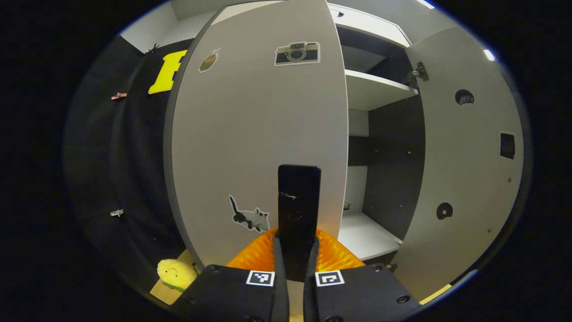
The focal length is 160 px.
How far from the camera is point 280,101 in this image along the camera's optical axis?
13.9cm

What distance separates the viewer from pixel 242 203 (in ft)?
0.54

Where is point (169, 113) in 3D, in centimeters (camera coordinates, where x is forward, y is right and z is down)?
(15.9, -15.6, -7.1)

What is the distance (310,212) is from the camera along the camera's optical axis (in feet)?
0.36

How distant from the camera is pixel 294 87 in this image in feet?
0.45

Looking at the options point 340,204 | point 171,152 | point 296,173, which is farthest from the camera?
point 171,152

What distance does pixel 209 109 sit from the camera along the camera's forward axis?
15.3 cm

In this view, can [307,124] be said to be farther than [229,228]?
No

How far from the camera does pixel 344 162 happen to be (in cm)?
13.4

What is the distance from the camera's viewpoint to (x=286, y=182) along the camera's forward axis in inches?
4.34

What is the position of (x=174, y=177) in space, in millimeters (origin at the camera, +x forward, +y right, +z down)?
(168, -147, 25)

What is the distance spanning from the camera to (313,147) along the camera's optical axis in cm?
14.0

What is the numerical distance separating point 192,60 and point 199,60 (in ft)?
0.04

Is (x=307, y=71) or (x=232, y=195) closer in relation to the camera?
(x=307, y=71)

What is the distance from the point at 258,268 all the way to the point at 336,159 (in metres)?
0.12

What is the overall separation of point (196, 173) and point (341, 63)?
0.21 meters

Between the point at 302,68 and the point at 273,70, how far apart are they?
1.15 inches
